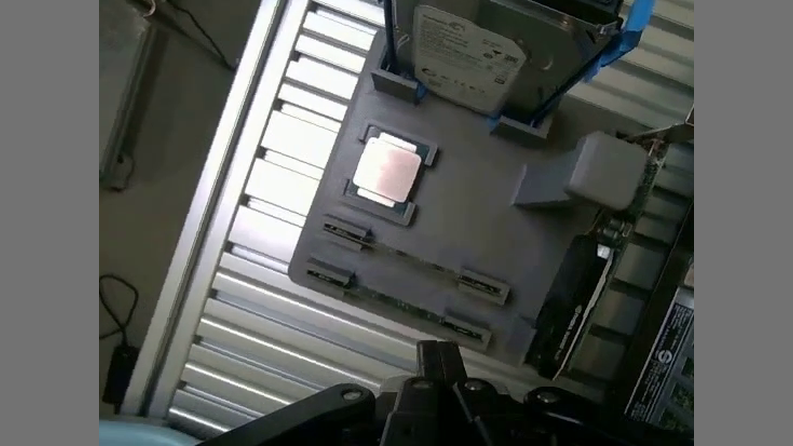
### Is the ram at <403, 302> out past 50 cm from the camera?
no

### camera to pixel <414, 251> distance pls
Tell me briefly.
I'd say 33 cm.

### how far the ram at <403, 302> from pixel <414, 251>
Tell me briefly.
approx 4 cm

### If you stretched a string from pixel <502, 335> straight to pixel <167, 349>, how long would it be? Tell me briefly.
Looks like 27 cm.

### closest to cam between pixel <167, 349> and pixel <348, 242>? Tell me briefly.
Should be pixel <348, 242>.

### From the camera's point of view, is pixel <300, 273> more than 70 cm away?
no

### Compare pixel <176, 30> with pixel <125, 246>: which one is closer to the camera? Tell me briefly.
Pixel <176, 30>, by the look of it.

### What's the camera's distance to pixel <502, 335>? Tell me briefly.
It's 32 cm away.

